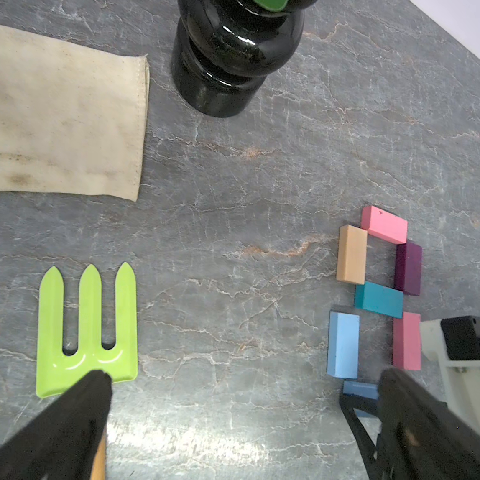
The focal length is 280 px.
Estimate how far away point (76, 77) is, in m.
0.25
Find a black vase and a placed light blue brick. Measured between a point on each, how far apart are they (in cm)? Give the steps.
Black vase: pixel (236, 42), depth: about 20.8 cm
Placed light blue brick: pixel (342, 336), depth: about 29.6 cm
Gap across the image: about 26.1 cm
Depth gap = 29.6 - 20.8 = 8.8 cm
Straight-line distance = sqrt(gap across the image^2 + depth gap^2) = sqrt(26.1^2 + 8.8^2) = 27.5 cm
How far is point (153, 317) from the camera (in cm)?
24.5
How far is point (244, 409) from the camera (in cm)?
26.1
